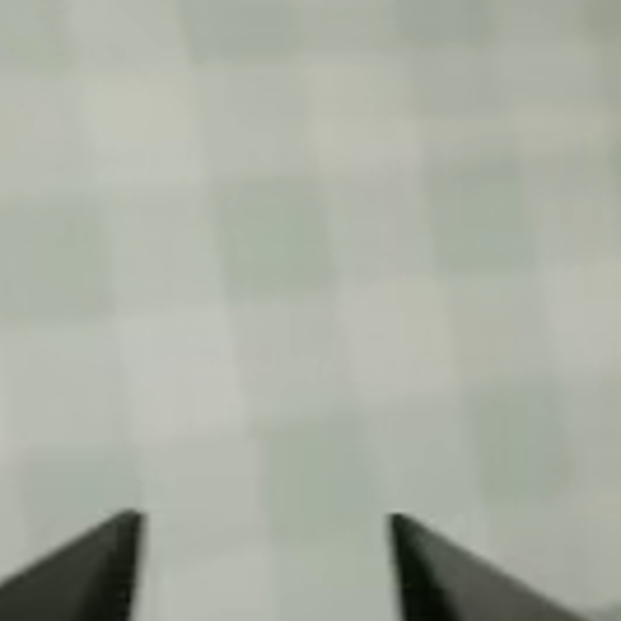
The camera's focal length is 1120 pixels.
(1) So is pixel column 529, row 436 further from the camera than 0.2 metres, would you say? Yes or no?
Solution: Yes.
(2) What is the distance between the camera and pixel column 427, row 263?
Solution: Around 0.396 metres.
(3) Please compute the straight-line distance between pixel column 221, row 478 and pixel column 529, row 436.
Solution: Around 0.112 metres.
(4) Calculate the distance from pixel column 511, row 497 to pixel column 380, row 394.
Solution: Around 0.059 metres.
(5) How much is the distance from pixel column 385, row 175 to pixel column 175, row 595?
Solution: Around 0.161 metres.
